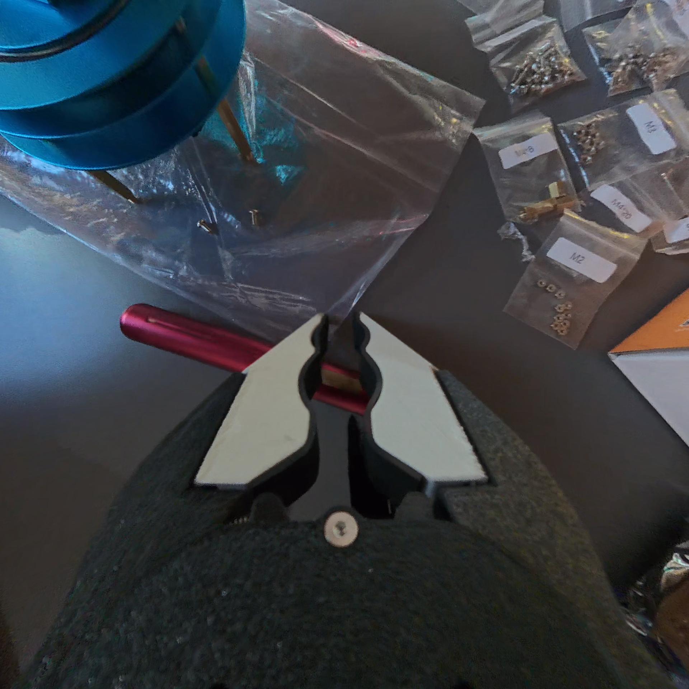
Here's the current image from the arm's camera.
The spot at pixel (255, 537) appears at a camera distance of 5 centimeters.
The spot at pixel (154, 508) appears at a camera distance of 6 centimeters.
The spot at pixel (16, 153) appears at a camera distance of 17 centimeters.
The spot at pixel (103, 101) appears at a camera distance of 9 centimeters.
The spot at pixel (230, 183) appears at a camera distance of 16 centimeters.
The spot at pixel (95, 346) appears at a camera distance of 16 centimeters.
